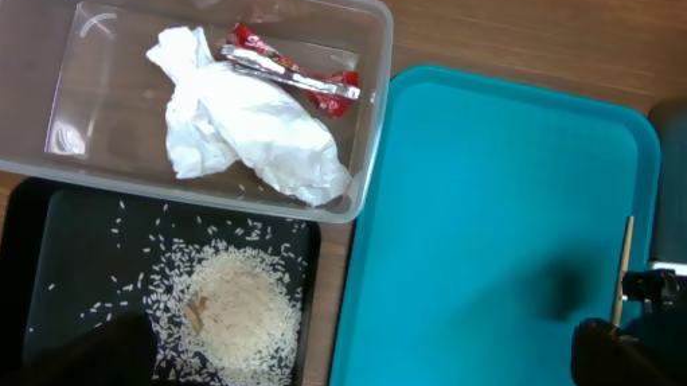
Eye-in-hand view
Estimate how far from the lens the wrapper at 292,65 is.
A. 415mm
B. 686mm
C. 251mm
Answer:
A. 415mm
depth check: the black tray at 8,272 beyond the surface at 594,65?
A. Yes
B. No
Answer:
B. No
Are the camera and the napkin at 250,125 separated by more than 600mm?
A. Yes
B. No
Answer:
B. No
Is the surface at 176,50 more distant from the camera than 800mm?
A. No
B. Yes
Answer:
A. No
how about the surface at 299,149, is it farther than 200mm from the camera
A. Yes
B. No
Answer:
A. Yes
